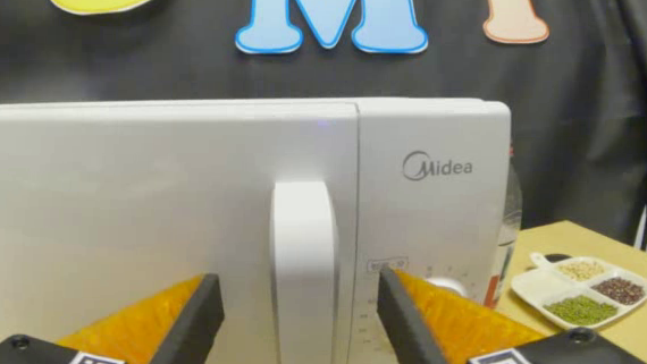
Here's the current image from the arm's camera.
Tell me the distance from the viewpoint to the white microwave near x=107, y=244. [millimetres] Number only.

149

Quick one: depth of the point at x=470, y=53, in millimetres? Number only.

621

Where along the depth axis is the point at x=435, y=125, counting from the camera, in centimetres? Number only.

15.2

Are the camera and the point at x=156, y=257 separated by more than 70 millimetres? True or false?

true

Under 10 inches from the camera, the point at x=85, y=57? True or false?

false

